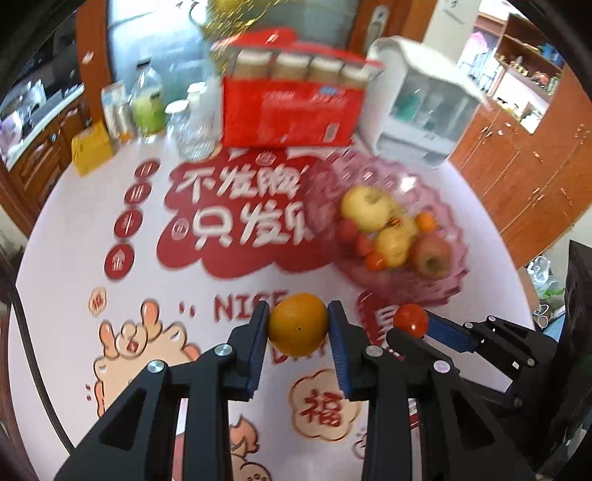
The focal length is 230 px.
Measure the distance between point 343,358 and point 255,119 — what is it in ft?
1.300

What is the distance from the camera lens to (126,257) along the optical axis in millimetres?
257

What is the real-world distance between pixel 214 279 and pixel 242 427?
179 mm

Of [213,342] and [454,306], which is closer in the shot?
[213,342]

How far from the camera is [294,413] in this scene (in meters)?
0.200

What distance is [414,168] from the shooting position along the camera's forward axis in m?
0.495

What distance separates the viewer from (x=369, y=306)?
0.926ft

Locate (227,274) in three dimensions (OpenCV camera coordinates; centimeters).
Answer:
(-8.4, 2.9, 27.4)

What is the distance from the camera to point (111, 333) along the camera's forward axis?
0.201m

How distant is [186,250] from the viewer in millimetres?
280

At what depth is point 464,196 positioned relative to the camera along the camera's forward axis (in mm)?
490

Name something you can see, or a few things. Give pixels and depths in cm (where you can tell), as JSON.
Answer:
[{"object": "orange", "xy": [298, 325], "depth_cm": 10.3}, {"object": "tablecloth", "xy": [66, 259]}]

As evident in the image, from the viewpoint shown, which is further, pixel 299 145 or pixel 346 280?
pixel 299 145

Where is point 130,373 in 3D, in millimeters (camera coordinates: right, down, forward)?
(-191, 143, 183)

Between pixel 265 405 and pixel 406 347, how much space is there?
164mm

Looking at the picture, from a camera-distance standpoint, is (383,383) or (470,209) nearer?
(383,383)

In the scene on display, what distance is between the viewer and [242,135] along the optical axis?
375 millimetres

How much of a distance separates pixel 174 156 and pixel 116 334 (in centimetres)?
33.7
